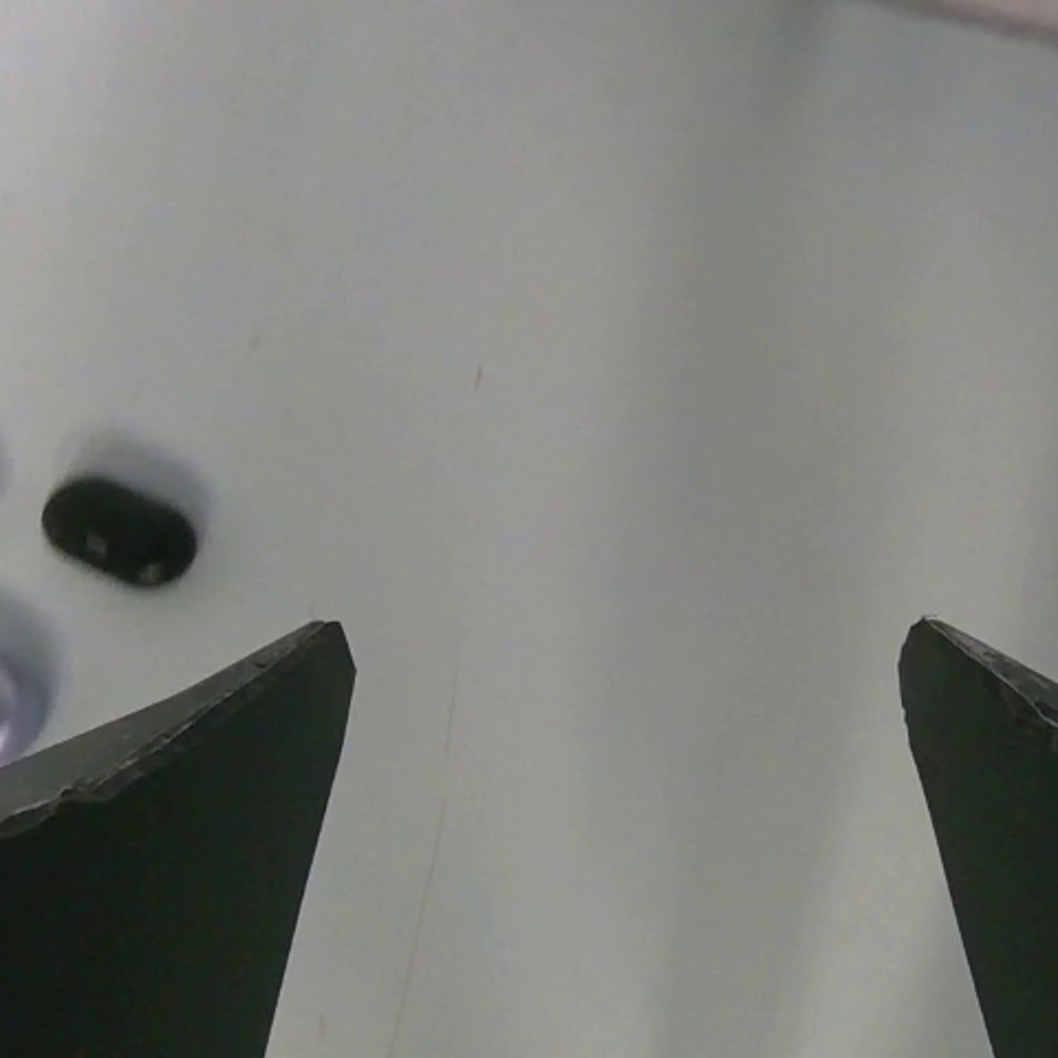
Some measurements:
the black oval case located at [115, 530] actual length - 6 centimeters
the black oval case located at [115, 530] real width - 4 centimeters
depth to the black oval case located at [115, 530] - 40 centimeters
